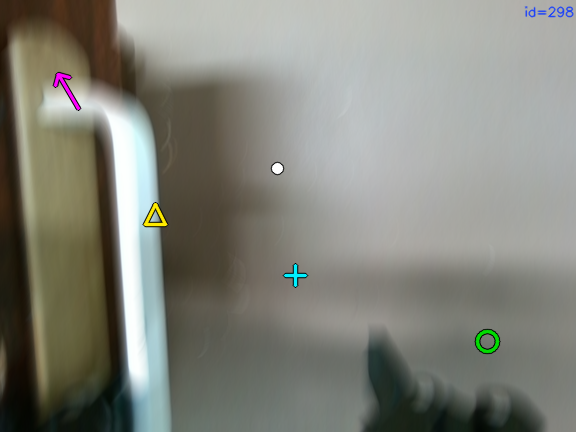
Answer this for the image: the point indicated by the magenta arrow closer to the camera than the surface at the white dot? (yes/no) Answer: Yes
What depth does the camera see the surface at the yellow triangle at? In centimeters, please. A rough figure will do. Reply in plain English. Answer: The camera is 12 cm from the surface at the yellow triangle.
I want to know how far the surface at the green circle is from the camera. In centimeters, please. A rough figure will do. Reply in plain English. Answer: Maybe 23 cm.
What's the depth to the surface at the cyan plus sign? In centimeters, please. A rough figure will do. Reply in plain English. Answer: 26 cm from the camera.
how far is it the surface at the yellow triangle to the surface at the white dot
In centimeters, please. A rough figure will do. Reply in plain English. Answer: Just about 15 cm.
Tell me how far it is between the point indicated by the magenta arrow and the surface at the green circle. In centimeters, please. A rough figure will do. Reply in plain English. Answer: 28 cm
